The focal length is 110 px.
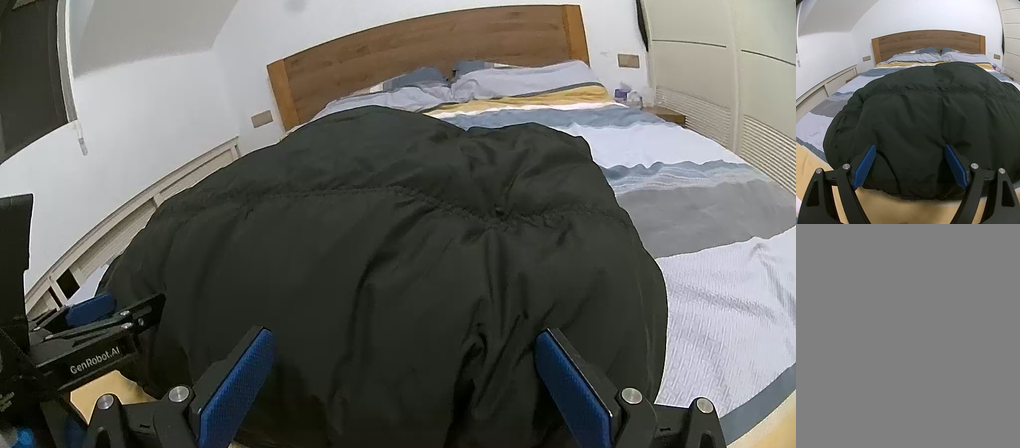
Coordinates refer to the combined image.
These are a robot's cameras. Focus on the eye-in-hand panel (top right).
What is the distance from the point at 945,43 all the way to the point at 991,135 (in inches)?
65.82

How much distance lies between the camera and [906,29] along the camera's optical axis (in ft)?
4.170

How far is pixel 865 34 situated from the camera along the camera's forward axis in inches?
53.80

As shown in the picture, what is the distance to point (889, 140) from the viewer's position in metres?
0.116

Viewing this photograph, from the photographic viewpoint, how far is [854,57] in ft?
5.384

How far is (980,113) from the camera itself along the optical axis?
109 millimetres

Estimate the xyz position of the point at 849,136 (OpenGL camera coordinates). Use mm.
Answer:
(-86, -35, -136)

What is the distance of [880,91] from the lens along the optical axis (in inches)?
7.38

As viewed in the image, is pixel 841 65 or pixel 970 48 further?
pixel 841 65

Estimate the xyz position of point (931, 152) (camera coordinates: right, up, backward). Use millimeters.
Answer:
(24, -43, -105)

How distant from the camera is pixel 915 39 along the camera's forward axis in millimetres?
1333

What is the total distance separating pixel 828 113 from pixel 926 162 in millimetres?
548

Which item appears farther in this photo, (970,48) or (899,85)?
(970,48)

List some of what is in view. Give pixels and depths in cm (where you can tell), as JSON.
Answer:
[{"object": "puffy jacket", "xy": [934, 117], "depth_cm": 12.0}, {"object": "bed", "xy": [814, 131]}]

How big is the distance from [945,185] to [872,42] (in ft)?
6.350

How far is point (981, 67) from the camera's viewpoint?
971 mm

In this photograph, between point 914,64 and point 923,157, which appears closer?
point 923,157

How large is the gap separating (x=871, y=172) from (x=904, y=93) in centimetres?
12.0
